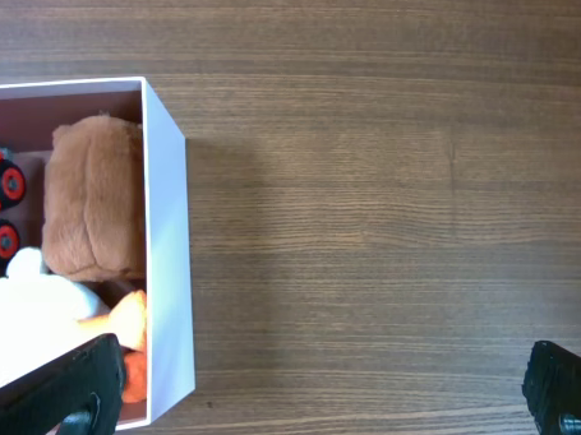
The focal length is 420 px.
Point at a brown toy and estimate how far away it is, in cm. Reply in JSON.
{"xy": [93, 249], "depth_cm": 23.4}
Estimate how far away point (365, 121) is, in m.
0.346
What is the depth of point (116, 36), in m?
0.349
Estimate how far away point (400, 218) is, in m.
0.328
